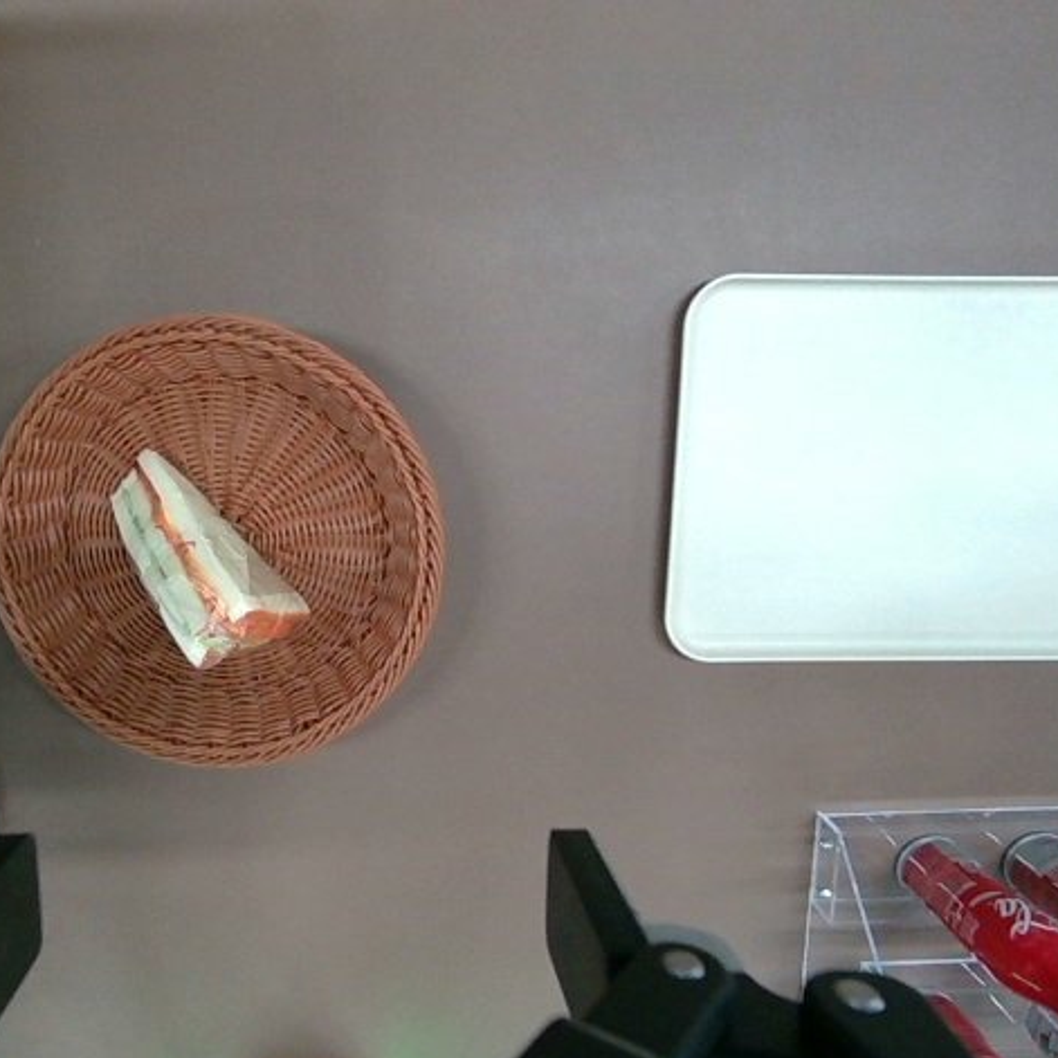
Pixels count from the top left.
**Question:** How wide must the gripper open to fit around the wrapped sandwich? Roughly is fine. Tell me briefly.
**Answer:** It's about 66 millimetres across.

